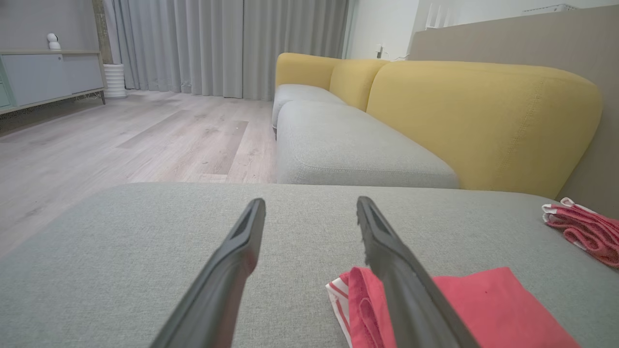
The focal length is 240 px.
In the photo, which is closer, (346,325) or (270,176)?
(346,325)

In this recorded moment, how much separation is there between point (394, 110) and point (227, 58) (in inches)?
118.41

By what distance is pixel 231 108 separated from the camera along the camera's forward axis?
9.334 ft

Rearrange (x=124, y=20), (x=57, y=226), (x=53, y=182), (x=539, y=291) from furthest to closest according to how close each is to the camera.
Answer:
(x=124, y=20)
(x=53, y=182)
(x=57, y=226)
(x=539, y=291)

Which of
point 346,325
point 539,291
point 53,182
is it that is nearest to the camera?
point 346,325

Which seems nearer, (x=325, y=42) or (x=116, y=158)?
(x=116, y=158)

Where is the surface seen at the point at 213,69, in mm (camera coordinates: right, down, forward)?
(-1395, -1671, 3396)

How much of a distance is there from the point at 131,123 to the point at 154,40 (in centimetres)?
201.7

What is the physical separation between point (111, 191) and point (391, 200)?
498 mm

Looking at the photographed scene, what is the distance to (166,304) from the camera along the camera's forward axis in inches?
8.50

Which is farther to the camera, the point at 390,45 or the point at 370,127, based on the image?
the point at 390,45

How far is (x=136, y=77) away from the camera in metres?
3.322

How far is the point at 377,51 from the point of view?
7.462 ft

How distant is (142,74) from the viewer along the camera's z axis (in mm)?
3314

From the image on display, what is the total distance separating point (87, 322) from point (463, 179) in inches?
37.13

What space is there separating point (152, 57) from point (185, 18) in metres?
0.718

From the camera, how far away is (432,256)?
303 millimetres

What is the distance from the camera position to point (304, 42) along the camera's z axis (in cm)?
341.2

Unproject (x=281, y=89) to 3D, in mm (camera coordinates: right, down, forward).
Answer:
(-281, -952, 2349)

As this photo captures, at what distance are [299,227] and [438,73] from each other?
1.013 meters

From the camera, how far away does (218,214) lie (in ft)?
1.143

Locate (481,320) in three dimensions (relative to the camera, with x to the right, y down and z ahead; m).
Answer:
(0.151, 0.120, 0.199)

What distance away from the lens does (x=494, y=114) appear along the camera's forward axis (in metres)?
0.694
